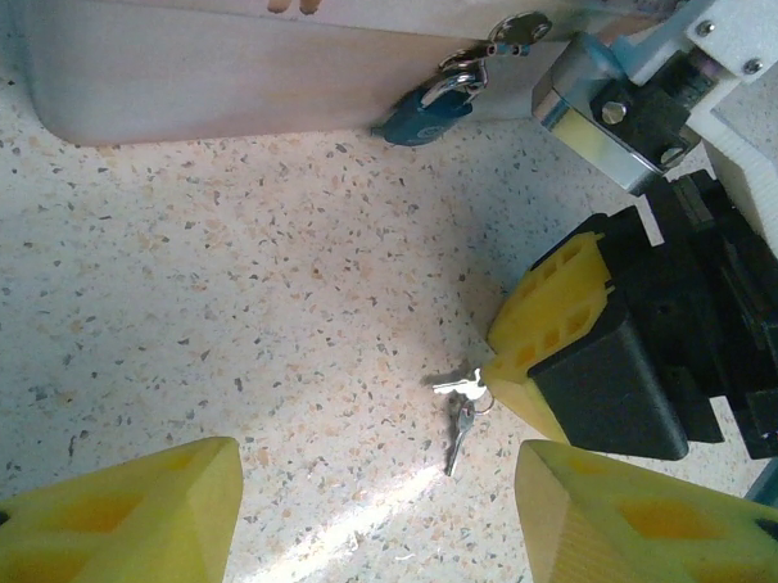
To get to the small bluish-grey padlock, does the key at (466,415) need to travel up or down in the frame?
up
Based on the image, should the gripper go left or right to retreat from the small bluish-grey padlock?
left
Judging by the picture, is the key right of the gripper or left of it?
right
fingertips past the small bluish-grey padlock after moving the gripper 30 cm forward? (Y/N)
Y
fingertips past the key after moving the gripper 4 cm forward? (Y/N)
N
